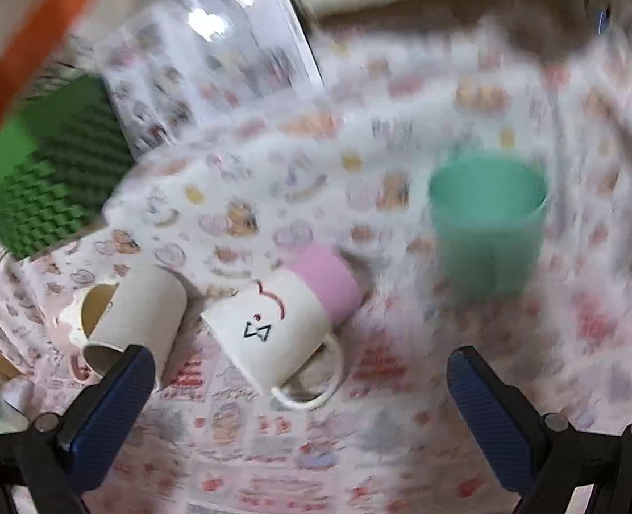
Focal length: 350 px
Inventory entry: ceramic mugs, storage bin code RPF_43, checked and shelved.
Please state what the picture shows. The picture shows several cups and mugs on a patterned cloth, with the two fingers of a gripper visible at the lower edges.
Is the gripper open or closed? The gripper is open.
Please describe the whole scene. A surface is covered with a pale cloth printed with small cartoon-like motifs, on which a white and pink mug lies on its side beside other pale cups, with a green cup to the right. A green textured object and a shiny, transparent-looking sheet or package appear toward the upper left. Two dark gripper fingers with blue inner pads extend into view from the lower left and lower right.
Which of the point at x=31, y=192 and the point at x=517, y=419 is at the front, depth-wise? point at x=517, y=419
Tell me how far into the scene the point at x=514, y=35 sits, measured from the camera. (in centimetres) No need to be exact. 24
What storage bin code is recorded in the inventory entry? The recorded storage bin code is RPF_43.
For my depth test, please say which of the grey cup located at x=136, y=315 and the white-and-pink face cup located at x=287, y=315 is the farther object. grey cup
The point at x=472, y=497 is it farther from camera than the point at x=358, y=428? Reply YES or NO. NO
